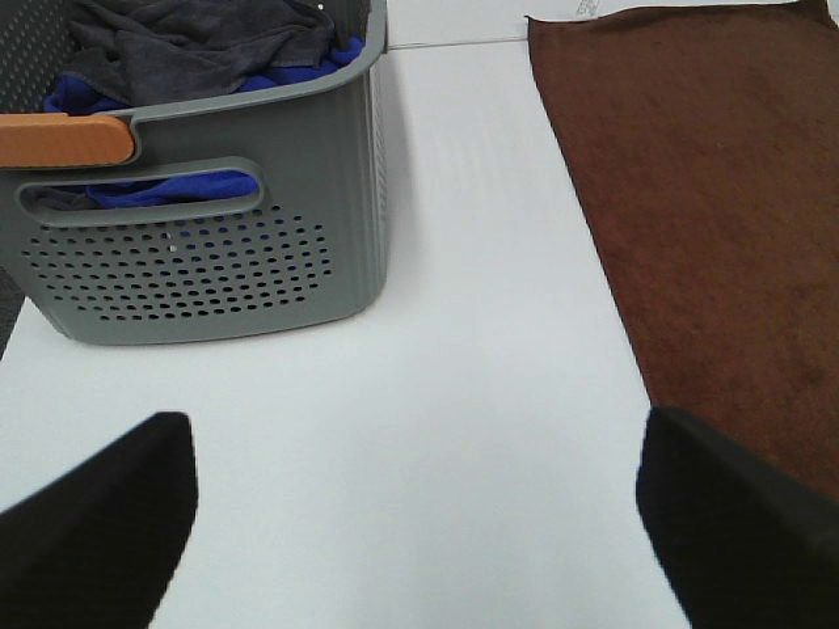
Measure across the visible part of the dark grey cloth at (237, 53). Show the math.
Actual size ≈ 20.8 cm
Endpoints: (78, 53), (325, 53)
Size in pixels = 325 − 78 = 247 px
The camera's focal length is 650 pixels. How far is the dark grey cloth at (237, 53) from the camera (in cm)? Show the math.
Depth = focal length × actual size ÷ size in pixels = 650 × 20.8 ÷ 247 = 54.7 cm
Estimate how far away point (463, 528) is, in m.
0.357
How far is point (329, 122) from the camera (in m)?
0.321
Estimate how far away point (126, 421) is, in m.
0.409
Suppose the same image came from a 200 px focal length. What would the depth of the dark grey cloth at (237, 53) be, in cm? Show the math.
Depth = focal length × actual size ÷ size in pixels = 200 × 20.8 ÷ 247 = 16.8 cm
